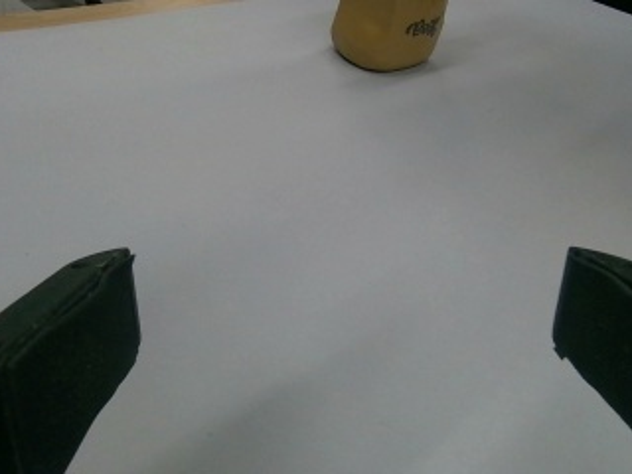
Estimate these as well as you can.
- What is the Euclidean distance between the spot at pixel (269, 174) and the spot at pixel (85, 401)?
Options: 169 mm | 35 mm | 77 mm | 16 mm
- 169 mm
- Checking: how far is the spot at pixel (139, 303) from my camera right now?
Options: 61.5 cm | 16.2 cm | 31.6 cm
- 16.2 cm
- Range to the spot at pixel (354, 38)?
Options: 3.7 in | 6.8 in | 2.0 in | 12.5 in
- 12.5 in
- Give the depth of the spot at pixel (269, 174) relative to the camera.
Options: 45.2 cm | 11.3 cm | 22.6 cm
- 22.6 cm
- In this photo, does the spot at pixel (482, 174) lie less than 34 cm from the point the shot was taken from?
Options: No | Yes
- Yes
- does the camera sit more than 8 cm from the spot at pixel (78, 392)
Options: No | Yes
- No
